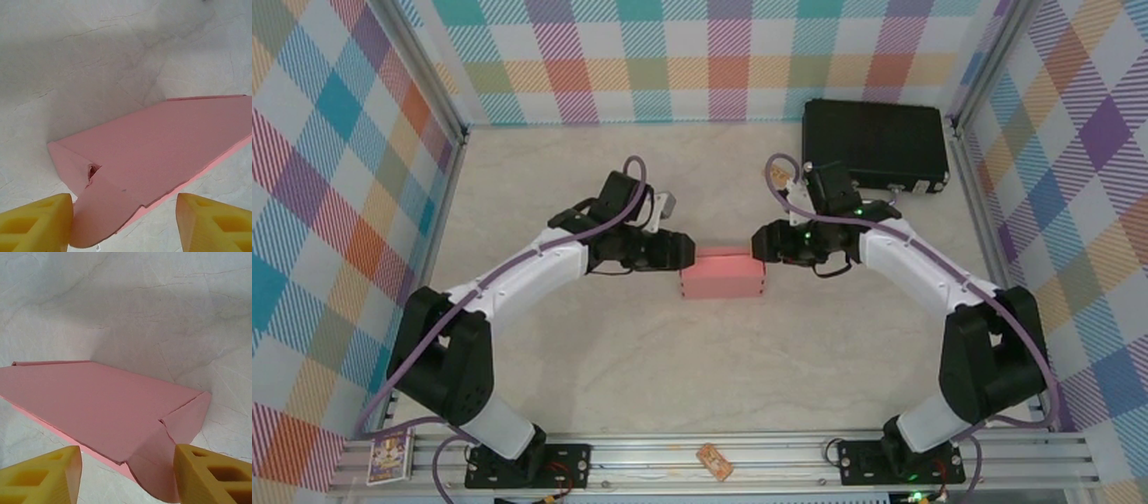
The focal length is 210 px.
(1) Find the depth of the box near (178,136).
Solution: 0.120 metres.
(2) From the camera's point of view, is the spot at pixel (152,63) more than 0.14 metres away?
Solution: Yes.
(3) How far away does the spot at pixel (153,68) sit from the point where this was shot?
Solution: Looks like 0.255 metres.
